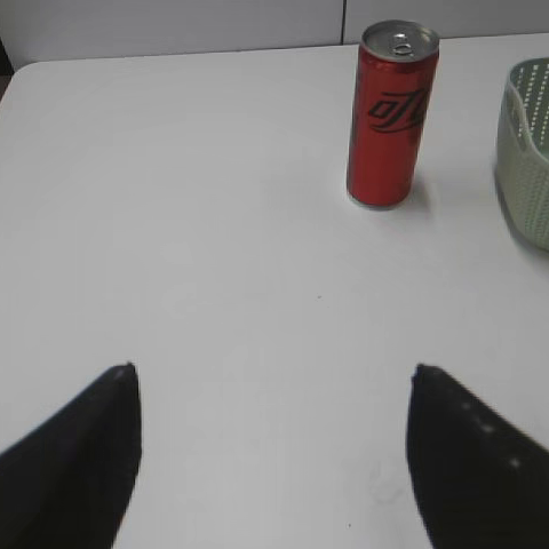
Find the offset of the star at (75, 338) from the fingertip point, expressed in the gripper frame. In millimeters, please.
star not visible
